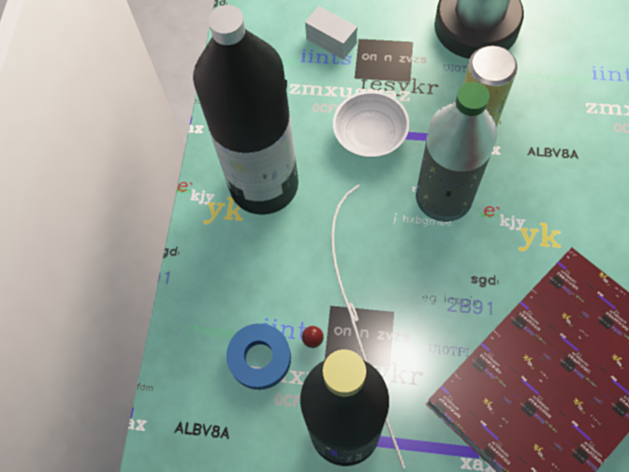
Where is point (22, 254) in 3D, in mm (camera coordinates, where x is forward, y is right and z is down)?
(866, -354, 22)

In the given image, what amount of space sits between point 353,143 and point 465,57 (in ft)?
0.64

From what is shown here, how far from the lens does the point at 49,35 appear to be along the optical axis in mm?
886

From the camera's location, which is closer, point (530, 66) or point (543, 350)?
point (543, 350)

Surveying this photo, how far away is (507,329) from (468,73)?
0.936ft

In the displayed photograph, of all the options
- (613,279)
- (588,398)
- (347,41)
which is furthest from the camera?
(347,41)

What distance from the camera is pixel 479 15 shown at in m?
0.91

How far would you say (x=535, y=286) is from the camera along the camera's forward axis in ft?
2.65

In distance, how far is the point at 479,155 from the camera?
73.3 cm

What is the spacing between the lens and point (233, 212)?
0.89 meters

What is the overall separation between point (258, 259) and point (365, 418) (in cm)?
32.7

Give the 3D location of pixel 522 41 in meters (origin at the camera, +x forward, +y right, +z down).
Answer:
(0.970, 0.277, -0.259)

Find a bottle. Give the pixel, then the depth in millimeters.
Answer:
(456, 154), 731 millimeters

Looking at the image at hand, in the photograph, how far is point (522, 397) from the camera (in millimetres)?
763

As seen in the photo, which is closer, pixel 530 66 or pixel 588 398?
pixel 588 398

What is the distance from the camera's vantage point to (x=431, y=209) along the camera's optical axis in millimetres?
855

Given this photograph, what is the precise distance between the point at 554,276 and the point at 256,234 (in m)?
0.35

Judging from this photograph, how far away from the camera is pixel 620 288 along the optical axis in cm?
80.4
